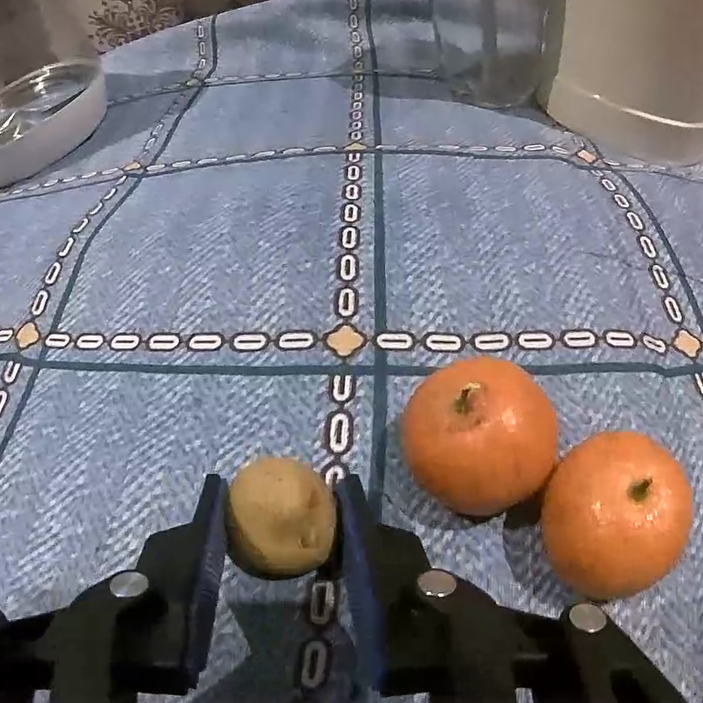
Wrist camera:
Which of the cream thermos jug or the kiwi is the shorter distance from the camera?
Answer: The kiwi
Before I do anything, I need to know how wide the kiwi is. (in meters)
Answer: 0.024 m
